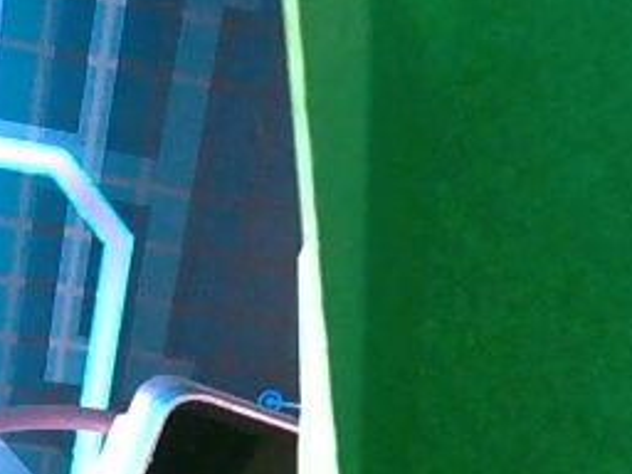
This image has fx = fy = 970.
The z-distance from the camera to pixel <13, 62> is 59.3 cm.
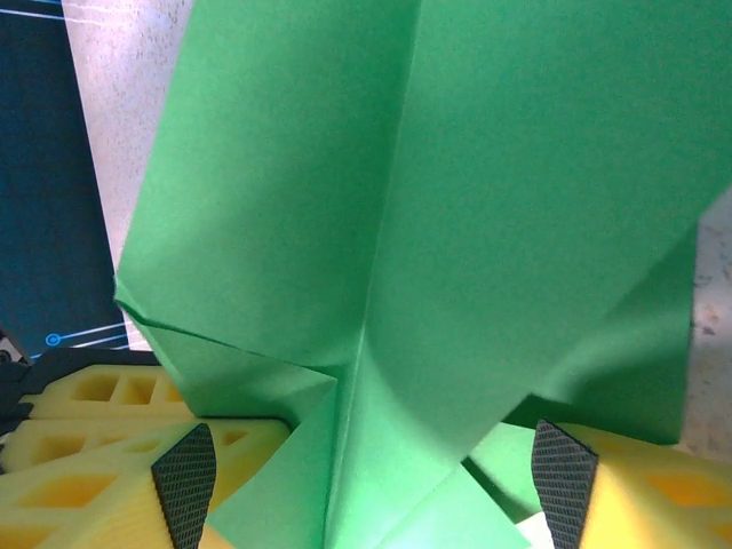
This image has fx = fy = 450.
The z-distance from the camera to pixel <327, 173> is 9.0 cm.
